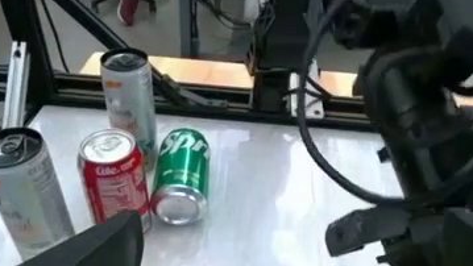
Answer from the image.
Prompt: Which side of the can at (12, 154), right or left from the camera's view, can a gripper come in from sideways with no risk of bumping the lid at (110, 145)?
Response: left

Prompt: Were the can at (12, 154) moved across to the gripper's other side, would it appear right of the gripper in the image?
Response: yes

